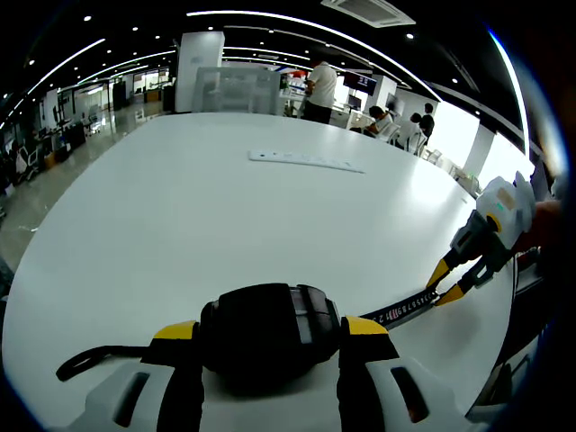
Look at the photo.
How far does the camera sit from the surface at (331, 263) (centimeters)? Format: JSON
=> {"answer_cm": 20.5}
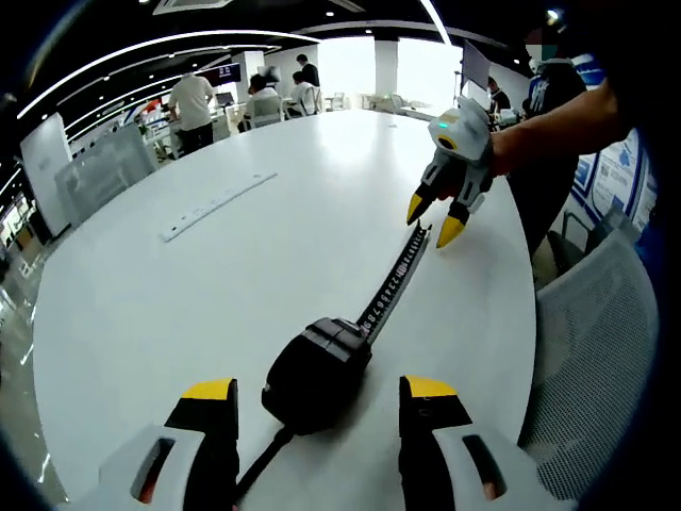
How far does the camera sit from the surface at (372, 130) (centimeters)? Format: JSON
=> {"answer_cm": 86.4}
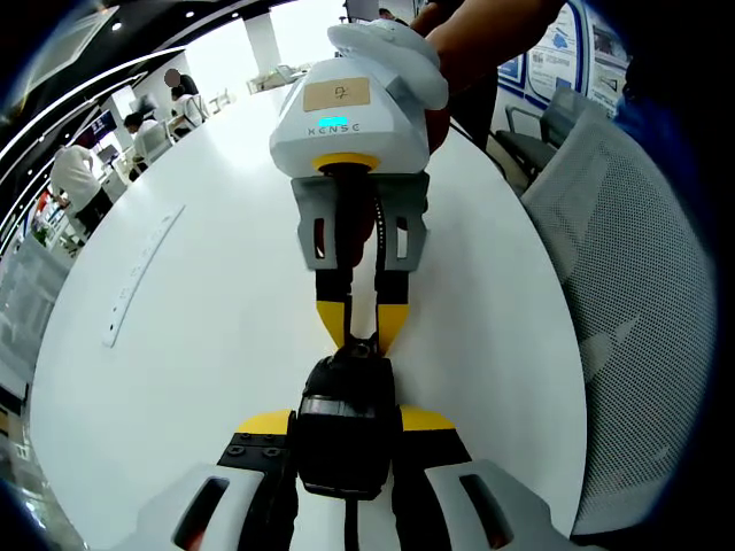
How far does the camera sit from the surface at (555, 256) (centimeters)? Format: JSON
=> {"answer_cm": 25.3}
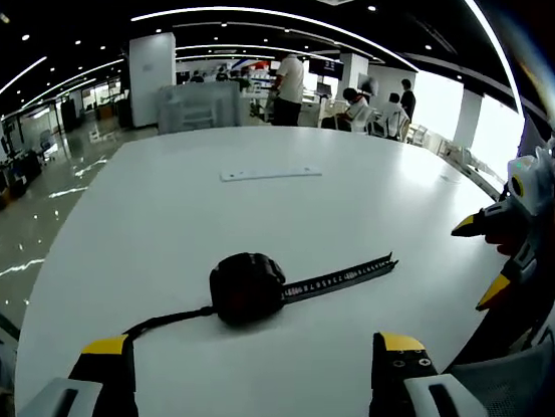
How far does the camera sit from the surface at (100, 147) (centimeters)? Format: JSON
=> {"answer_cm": 315.2}
